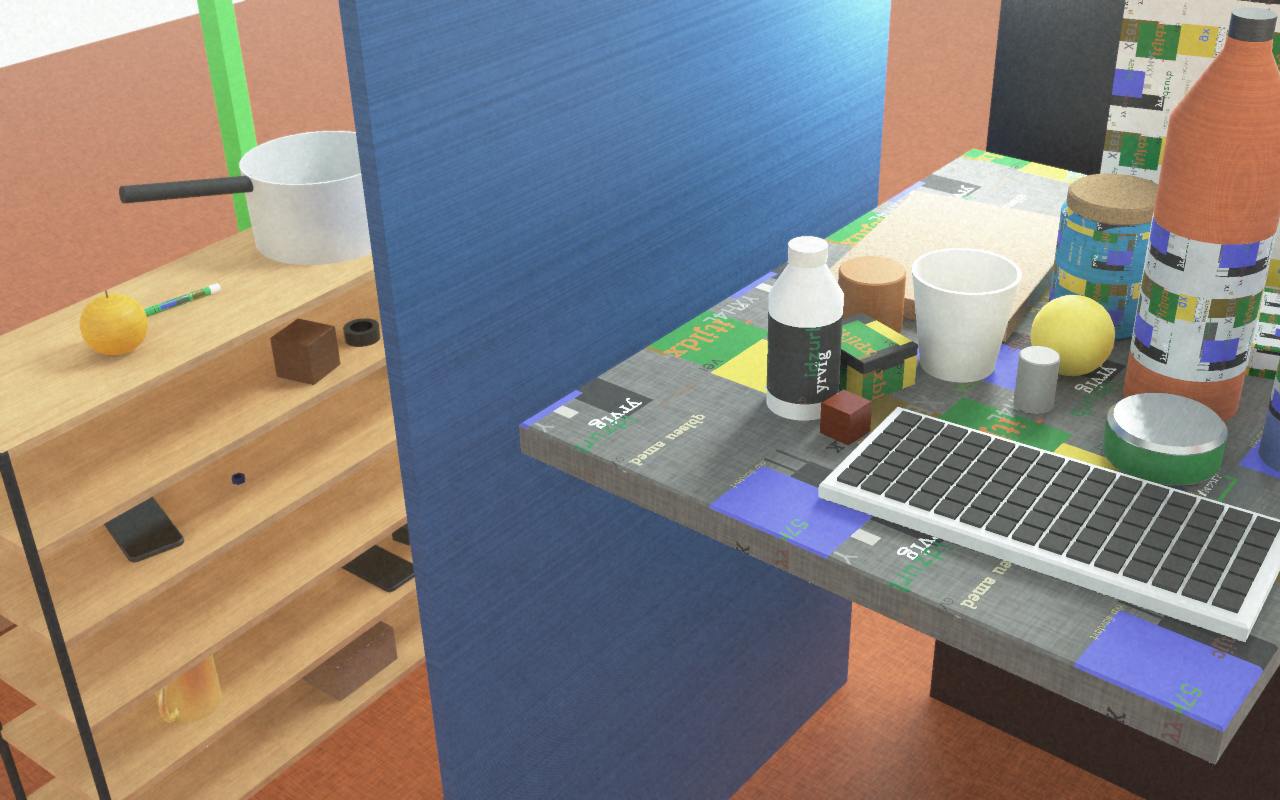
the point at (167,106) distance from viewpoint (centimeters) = 456
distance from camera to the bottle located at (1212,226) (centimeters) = 104
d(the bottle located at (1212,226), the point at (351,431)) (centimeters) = 131
